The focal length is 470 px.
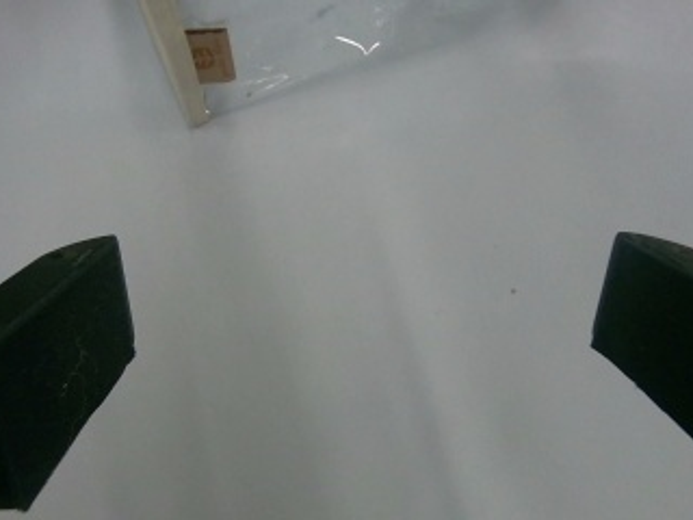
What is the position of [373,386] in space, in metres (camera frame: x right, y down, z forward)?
(0.012, 0.059, 0.219)

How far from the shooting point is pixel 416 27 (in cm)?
25.3

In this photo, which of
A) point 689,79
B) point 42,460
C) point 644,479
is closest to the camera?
point 42,460

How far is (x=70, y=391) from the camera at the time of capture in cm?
6.8

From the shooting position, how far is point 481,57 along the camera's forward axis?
0.818ft

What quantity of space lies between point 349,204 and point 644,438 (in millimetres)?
169

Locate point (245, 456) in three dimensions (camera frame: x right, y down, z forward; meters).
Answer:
(-0.046, 0.090, 0.214)

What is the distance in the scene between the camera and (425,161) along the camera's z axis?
0.786 feet

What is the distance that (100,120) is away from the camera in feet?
0.82

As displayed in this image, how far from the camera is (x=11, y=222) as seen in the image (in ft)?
0.79

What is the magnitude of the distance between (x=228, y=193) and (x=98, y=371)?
0.17 m

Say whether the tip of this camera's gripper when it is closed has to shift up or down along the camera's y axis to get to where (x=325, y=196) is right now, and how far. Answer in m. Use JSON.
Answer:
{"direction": "up", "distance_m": 0.039}

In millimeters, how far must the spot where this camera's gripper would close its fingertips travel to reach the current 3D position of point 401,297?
116

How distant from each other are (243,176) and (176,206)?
0.04 meters

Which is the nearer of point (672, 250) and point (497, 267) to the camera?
point (672, 250)

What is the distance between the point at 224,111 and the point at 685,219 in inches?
9.26

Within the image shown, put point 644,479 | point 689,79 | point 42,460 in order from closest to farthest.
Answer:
point 42,460 → point 644,479 → point 689,79

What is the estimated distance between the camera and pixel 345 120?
24.5 centimetres

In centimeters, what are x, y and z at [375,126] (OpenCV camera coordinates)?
(1.5, -6.9, 24.4)

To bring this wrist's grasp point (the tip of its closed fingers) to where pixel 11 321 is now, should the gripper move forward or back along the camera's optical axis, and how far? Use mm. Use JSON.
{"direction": "back", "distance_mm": 55}

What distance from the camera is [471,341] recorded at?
22.1 cm

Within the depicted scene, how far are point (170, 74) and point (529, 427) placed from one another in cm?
23.3

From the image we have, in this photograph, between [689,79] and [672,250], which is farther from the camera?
[689,79]

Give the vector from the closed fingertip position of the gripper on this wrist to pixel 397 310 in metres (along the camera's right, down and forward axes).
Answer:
(0.020, 0.018, 0.113)

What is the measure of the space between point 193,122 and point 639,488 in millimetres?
270

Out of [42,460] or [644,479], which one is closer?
[42,460]

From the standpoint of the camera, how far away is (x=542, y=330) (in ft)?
0.73
